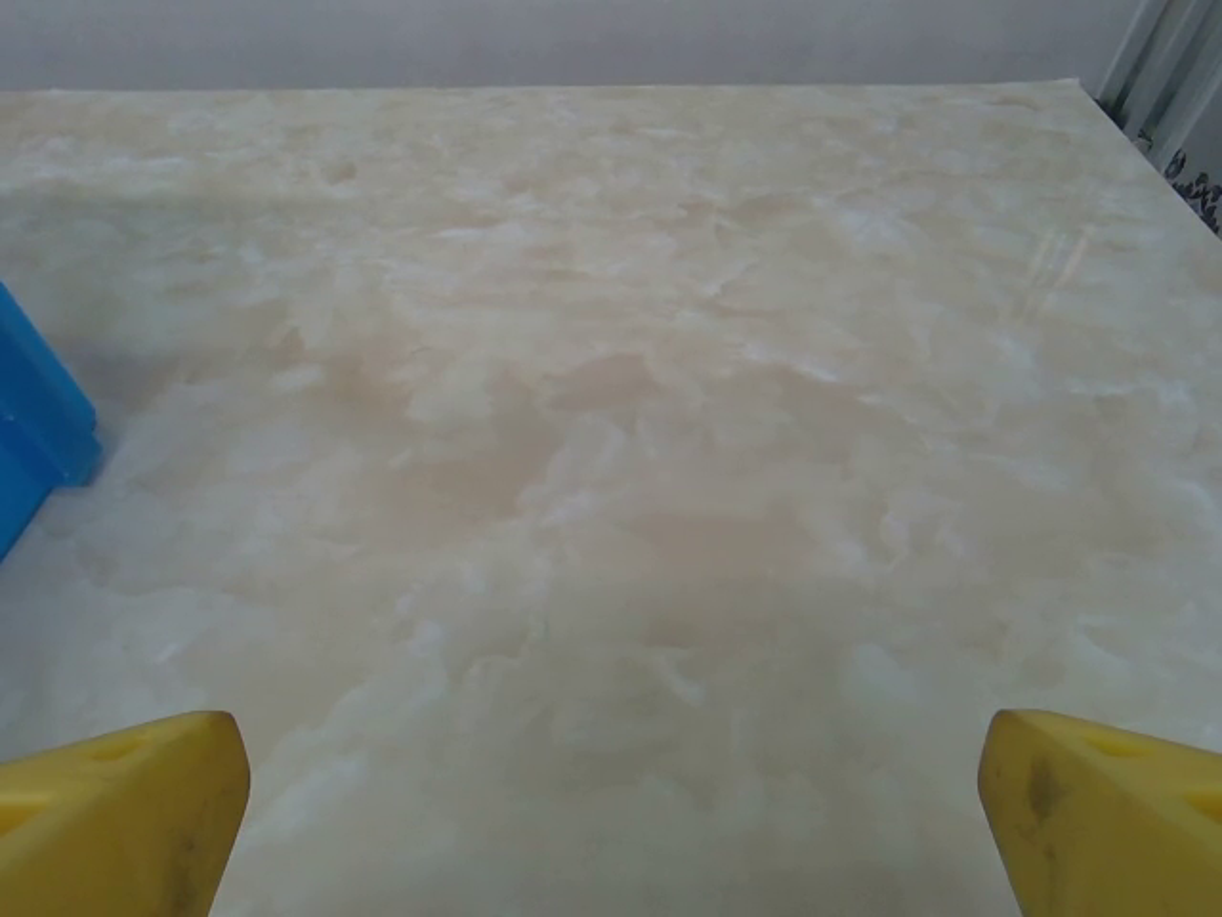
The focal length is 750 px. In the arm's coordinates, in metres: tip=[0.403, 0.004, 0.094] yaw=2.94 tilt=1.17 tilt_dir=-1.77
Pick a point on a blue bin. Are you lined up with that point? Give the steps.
Blue bin: at (48, 444)
Where the gripper would land if it went straight down: (619, 898)
Error right in the image ≈ -0.158 m
Error up in the image ≈ 0.108 m
Image right, in the arm's axes = (cos(yaw), sin(yaw)) = (cos(2.94), sin(2.94)) = (-0.980, 0.200)
Image up, in the arm's axes = (-sin(yaw), cos(yaw)) = (-0.200, -0.980)
Move = error right × image right + error up × image up = -0.158 × (-0.980, 0.200) + 0.108 × (-0.200, -0.980) = (0.133, -0.137) m
Goal = tip + move = (0.403, 0.004) + (0.133, -0.137) = (0.536, -0.133) m
Length of the move = √(0.133² + (-0.137)²) = 0.191 m
Lined up (within 0.02 m)? 0.191 ≥ 0.02, so no
